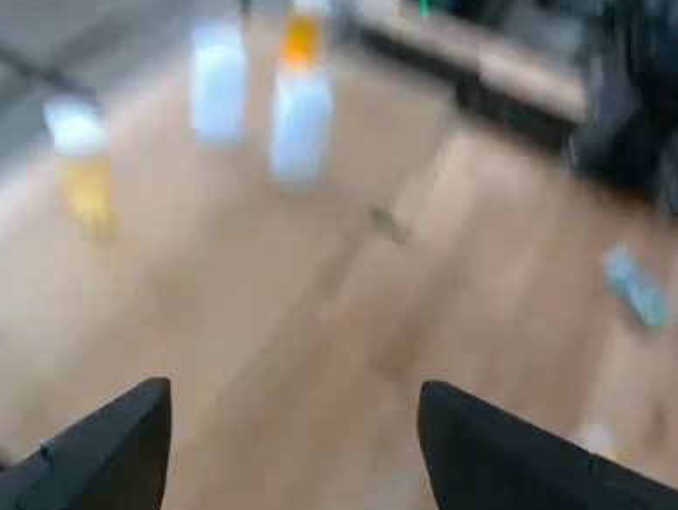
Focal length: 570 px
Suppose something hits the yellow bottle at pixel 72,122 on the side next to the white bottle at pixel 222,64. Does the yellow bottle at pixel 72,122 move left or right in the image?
Left.
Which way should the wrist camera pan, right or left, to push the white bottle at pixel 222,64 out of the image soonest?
Right.
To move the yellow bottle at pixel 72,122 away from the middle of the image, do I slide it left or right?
Left.
